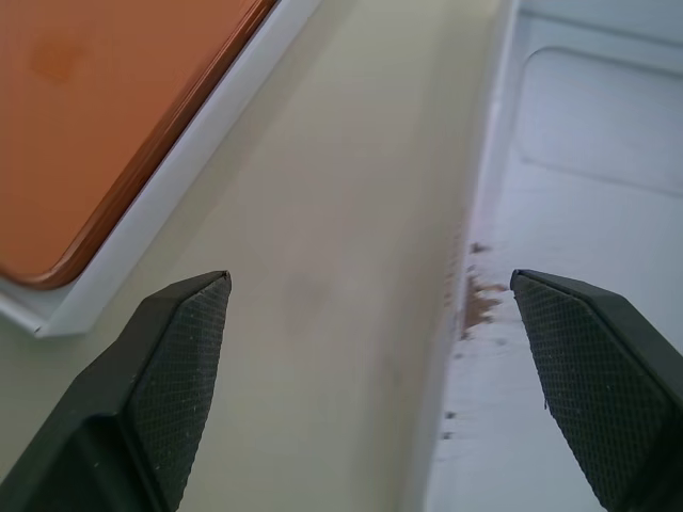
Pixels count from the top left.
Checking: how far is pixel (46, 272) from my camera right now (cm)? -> 12.0
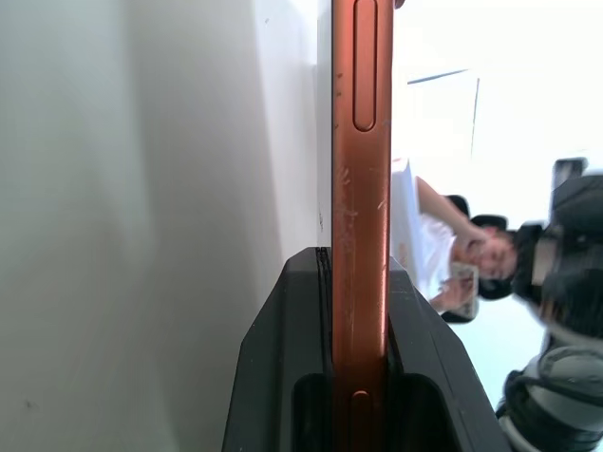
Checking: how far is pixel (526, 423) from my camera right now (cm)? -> 26.0
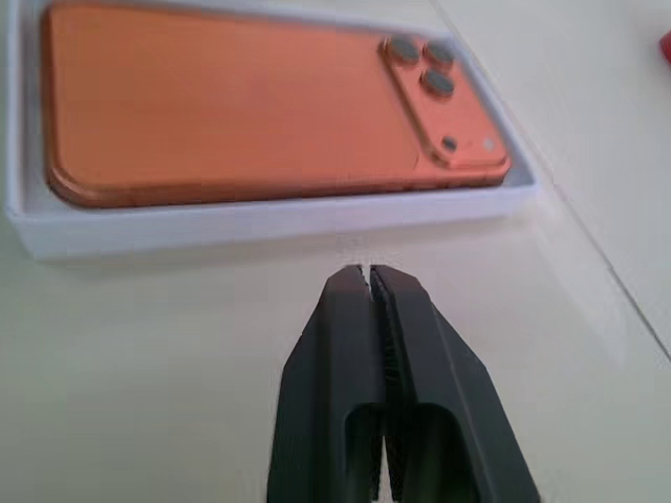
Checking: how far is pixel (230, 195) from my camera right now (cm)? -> 13.4
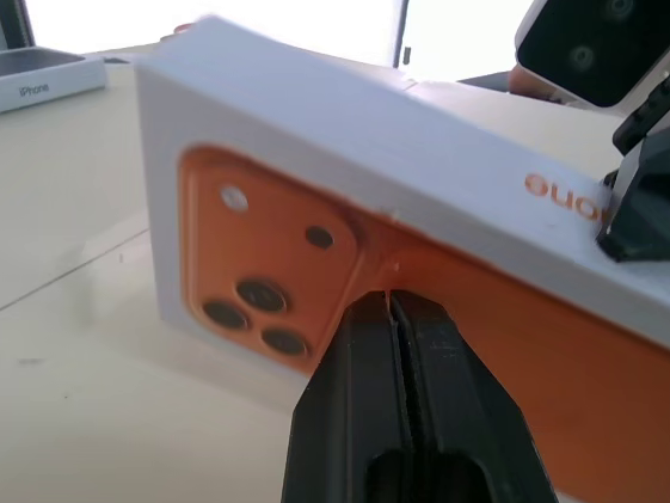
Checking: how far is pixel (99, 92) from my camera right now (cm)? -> 53.3
